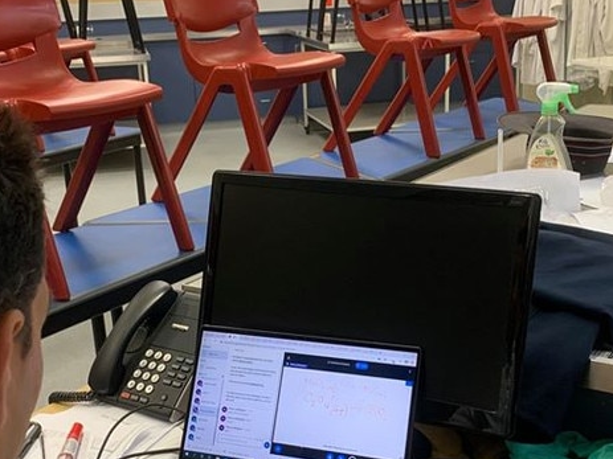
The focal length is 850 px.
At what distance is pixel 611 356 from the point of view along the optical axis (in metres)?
1.10

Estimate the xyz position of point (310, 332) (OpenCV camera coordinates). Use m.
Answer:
(0.01, 0.13, 1.12)

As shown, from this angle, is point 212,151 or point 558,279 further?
point 212,151

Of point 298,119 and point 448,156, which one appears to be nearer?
point 448,156

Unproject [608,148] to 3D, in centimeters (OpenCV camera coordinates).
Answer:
(73, -20, 208)

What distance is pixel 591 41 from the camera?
568 cm

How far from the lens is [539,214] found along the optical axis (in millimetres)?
1029

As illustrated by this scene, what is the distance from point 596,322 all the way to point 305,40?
5116mm

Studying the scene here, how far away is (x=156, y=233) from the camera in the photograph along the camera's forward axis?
101 inches

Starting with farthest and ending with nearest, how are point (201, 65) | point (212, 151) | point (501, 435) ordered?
1. point (212, 151)
2. point (201, 65)
3. point (501, 435)

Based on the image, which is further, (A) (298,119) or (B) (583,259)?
(A) (298,119)

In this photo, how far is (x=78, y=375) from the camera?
2.72 meters

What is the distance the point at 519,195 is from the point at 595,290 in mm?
214

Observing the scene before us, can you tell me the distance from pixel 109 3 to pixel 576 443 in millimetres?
5858

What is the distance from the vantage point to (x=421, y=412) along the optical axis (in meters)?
1.08

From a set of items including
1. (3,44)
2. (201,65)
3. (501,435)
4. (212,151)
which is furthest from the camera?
(212,151)

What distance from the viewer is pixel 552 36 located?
5.85m

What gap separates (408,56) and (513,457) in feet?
8.62

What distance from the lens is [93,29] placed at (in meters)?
6.30

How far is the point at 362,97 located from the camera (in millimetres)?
3804

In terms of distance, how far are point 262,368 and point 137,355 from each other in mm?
302

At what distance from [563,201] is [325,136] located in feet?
13.9

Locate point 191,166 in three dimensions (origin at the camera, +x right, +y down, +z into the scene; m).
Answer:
(-0.70, -0.39, 5.20)
